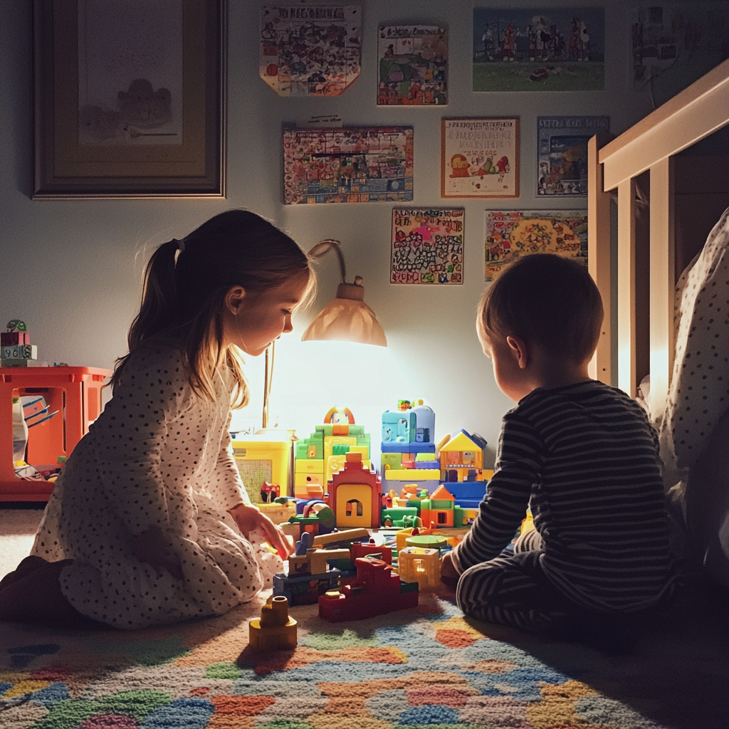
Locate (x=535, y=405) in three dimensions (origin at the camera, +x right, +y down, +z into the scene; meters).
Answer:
(0.21, 0.05, 0.93)

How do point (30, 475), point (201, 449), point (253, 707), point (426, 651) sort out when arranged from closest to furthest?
point (253, 707) < point (426, 651) < point (201, 449) < point (30, 475)

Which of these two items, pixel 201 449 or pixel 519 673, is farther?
pixel 201 449

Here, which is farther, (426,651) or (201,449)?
(201,449)

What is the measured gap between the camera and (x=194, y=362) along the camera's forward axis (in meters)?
1.03

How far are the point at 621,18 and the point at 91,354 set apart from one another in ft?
5.86

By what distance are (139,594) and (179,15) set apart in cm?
174

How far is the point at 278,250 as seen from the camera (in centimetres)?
112

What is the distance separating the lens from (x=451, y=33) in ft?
6.91

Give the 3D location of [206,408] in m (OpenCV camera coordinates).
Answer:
(-0.24, 0.07, 1.11)

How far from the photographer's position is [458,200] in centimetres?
212

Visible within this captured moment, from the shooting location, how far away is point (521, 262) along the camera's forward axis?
3.28 ft

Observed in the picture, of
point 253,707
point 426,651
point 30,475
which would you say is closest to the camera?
point 253,707

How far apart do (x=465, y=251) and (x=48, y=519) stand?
1.38 metres

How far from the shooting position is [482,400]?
211cm

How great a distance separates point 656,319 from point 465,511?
688 millimetres

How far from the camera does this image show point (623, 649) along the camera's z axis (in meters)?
0.83

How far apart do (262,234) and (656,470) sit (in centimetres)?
64

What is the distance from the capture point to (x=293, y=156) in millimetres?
2111

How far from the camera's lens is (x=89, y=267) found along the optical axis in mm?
2162

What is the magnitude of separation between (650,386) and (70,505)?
3.10 feet

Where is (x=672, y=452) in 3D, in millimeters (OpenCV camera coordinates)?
(439, 125, 1055)

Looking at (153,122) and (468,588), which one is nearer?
(468,588)
